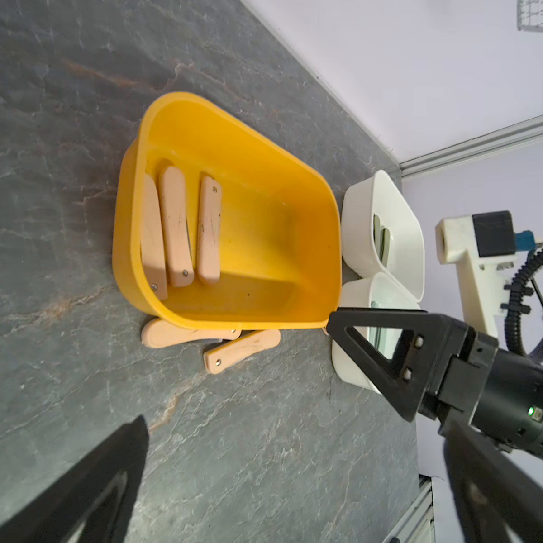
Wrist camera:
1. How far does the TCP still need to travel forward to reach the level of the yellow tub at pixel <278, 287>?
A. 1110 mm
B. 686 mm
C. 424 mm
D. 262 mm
D.
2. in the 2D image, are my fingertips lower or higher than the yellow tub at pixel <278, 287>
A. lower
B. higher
A.
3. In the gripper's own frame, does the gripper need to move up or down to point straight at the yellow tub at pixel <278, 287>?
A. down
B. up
A.
